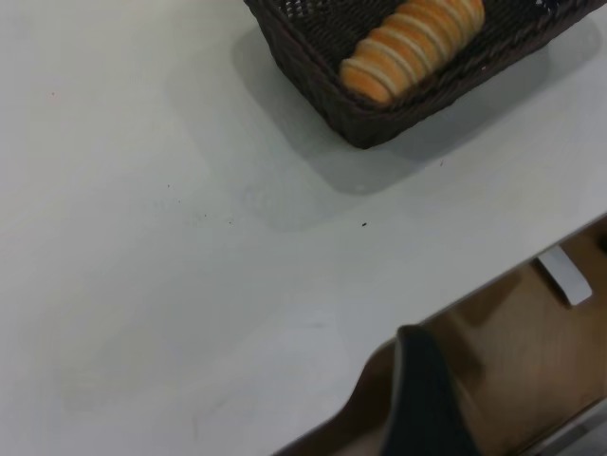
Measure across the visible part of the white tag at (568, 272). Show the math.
Real size ≈ 6.8 cm
Endpoints: (555, 282), (576, 267)
Apparent size = sqrt((576 - 555)^2 + (282 - 267)^2) = 26 px
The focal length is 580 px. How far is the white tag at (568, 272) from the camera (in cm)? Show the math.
Distance = focal length * real size / apparent size = 580 * 6.8 / 26 = 151.7 cm
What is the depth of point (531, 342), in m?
1.386
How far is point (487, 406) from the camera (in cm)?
132.5
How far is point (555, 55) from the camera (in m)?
0.534
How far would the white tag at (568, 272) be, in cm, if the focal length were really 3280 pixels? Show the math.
Distance = focal length * real size / apparent size = 3280 * 6.8 / 26 = 857.8 cm
